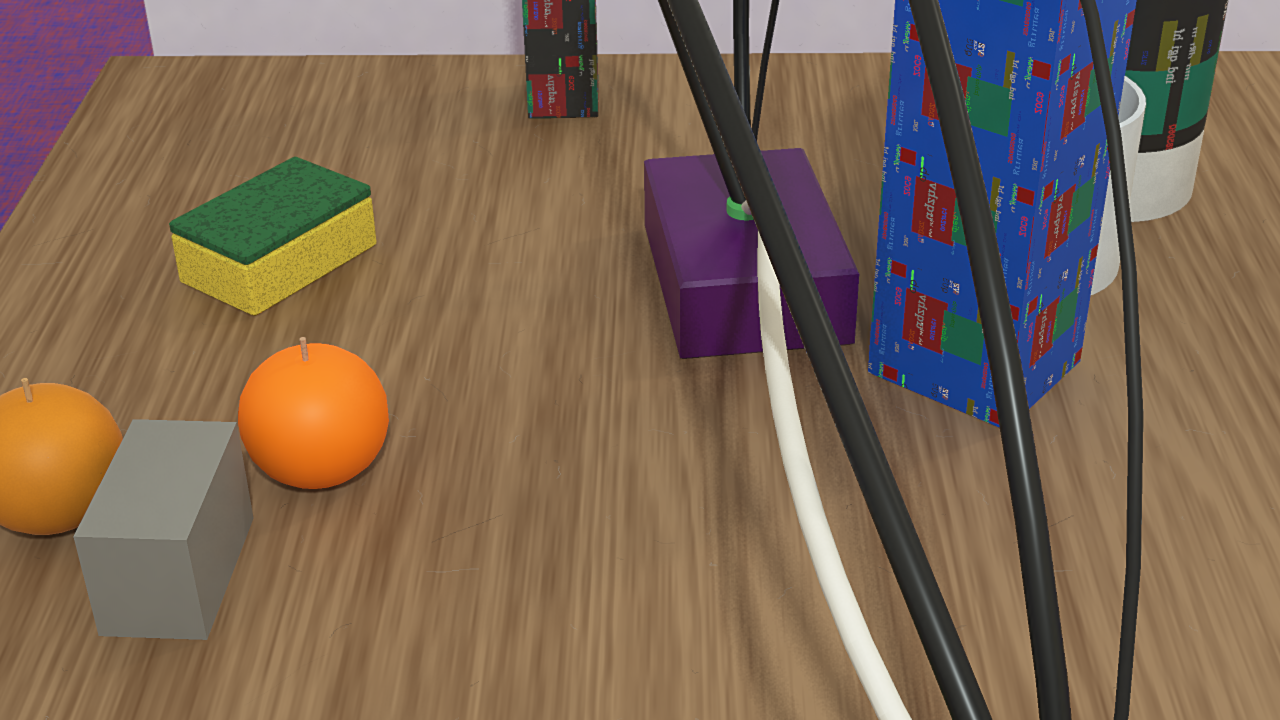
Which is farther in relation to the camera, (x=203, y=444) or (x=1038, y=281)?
(x=1038, y=281)

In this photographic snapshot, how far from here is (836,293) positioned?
0.799 metres

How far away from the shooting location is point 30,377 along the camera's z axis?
31.72 inches

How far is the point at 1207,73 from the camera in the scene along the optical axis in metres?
0.878

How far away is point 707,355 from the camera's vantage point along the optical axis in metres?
0.809

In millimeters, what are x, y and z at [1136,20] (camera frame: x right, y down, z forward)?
(239, -163, 847)

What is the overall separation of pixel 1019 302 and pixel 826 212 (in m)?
0.139

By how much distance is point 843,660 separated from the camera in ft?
2.127

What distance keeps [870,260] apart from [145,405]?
1.168 ft

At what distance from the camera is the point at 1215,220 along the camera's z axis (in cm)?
90.9

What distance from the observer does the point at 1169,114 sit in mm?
877

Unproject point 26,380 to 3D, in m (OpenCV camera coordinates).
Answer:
(-0.239, 0.008, 0.686)

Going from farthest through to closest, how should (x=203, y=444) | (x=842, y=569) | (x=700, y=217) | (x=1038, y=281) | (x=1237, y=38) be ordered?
(x=1237, y=38) > (x=700, y=217) > (x=1038, y=281) > (x=203, y=444) > (x=842, y=569)

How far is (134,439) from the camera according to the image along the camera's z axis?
684 mm

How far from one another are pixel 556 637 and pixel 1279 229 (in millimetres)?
464

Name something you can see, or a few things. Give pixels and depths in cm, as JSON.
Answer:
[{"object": "sponge", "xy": [273, 234], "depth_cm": 84.0}]

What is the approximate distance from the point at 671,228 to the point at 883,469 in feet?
1.234

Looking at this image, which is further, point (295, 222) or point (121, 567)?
point (295, 222)
